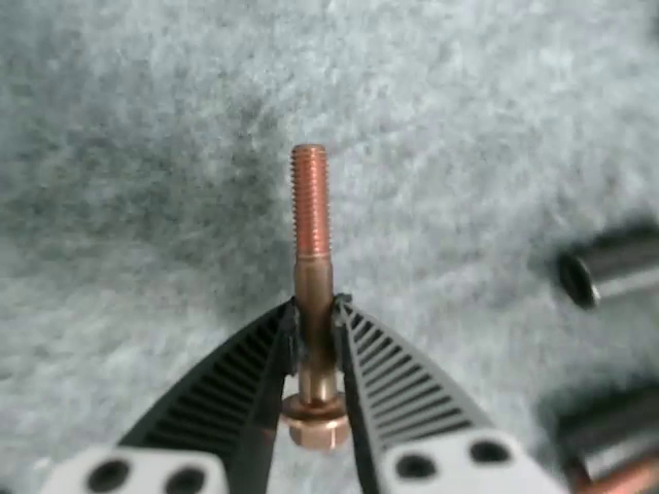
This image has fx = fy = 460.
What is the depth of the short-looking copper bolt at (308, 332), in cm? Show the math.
Real size: about 7.3 cm
Opposite edges: (293, 150), (318, 448)
Size in the image = sqrt((318 - 293)^2 + (448 - 150)^2) = 299 px
Depth = focal length * real size / size in the image = 460 * 7.3 / 299 = 11.2 cm
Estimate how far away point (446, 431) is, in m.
0.078
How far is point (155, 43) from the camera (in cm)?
13.0
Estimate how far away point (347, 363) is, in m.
0.103
